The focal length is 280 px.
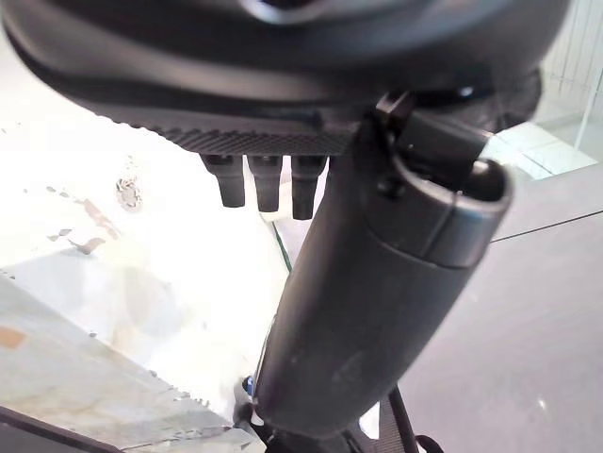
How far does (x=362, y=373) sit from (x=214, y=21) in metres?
0.079

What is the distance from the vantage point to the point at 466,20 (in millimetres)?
37

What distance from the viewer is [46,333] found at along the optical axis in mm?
142

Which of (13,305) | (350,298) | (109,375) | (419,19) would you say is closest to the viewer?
(419,19)

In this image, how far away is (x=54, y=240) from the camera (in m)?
0.138

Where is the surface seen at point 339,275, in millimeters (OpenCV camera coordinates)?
(8, 8, 59)

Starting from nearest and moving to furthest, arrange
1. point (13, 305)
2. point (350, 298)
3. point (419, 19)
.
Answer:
point (419, 19) → point (350, 298) → point (13, 305)

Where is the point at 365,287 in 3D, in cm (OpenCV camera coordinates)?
(1.3, 1.0, 5.7)

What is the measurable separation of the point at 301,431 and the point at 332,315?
76mm

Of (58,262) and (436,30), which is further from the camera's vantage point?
(58,262)

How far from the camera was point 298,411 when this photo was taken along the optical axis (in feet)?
0.314

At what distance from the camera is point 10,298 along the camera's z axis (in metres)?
0.125

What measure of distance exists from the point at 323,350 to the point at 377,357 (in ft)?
0.043

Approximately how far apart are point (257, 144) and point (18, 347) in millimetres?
180

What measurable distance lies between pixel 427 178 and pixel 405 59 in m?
0.019

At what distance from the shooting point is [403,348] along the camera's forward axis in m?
0.065

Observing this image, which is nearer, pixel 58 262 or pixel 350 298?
pixel 350 298

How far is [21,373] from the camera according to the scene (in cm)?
17.2

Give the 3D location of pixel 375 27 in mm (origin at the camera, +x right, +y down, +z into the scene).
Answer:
(10, -28, 38)

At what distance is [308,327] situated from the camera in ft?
0.232

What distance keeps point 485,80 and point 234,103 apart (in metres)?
0.040

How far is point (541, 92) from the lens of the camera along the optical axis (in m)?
0.046

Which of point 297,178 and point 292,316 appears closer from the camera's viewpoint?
point 292,316
